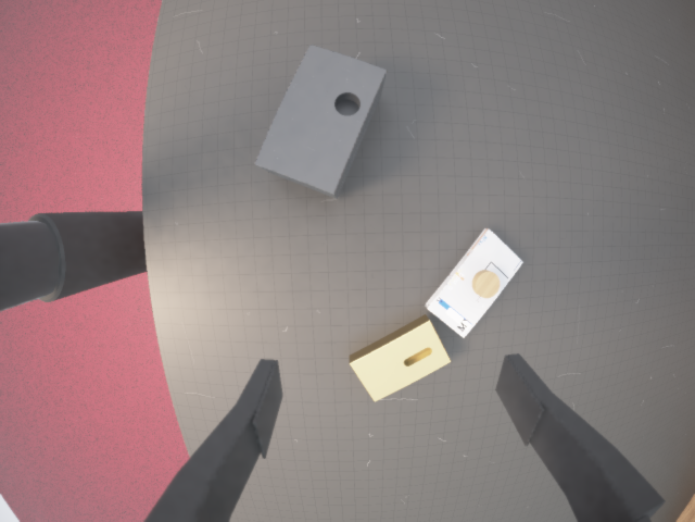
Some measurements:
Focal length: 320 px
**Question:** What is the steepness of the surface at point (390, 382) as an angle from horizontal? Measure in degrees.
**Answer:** 0

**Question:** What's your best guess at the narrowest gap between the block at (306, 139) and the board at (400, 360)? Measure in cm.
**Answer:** 11

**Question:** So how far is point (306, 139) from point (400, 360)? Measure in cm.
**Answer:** 16

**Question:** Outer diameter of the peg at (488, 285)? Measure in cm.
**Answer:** 2

